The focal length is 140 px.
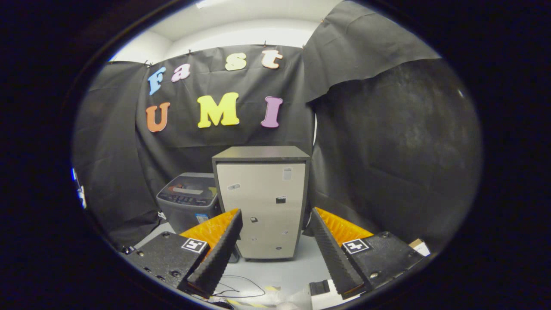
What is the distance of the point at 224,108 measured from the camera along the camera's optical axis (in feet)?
3.302

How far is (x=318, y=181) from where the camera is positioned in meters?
1.095

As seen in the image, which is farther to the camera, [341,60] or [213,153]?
[213,153]

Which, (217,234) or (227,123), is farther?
(227,123)

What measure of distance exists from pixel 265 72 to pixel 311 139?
2.601 feet

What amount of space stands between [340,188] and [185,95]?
1521 mm

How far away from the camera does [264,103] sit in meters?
1.070

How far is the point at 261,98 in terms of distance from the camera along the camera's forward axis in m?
1.054

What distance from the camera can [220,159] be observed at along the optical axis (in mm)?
481

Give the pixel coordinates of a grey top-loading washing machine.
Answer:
(189, 200)

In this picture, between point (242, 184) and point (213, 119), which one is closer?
point (242, 184)

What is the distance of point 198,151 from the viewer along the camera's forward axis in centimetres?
104.8

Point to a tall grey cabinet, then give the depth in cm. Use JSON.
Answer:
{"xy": [262, 202], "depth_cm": 54.2}

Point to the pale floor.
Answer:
(280, 271)

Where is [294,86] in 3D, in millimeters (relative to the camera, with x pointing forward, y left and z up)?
(1065, -133, 698)

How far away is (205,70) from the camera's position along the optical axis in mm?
876

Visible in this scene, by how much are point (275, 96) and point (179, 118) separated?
87.6cm

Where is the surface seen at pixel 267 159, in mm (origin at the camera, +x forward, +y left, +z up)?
(494, 44, -15)

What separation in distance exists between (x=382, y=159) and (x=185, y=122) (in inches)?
55.48

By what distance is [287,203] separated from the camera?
559 mm
